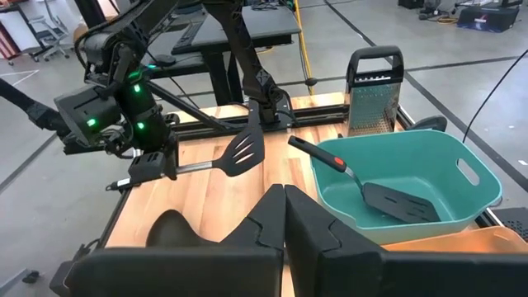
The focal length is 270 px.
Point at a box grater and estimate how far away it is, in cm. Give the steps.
Pixel: (373, 86)
Endpoints: (346, 89), (399, 92)
Span in the image = √((399 − 346)² + (92 − 89)²) = 53 px
Physical span ≈ 11.7 cm
Depth = focal length × physical span ÷ span in the image = 270 × 11.7 ÷ 53 = 59.6 cm
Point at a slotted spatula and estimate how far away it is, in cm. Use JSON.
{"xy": [406, 206], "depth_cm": 50.3}
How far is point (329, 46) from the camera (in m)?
3.782
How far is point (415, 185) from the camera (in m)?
0.562
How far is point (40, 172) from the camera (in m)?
2.263
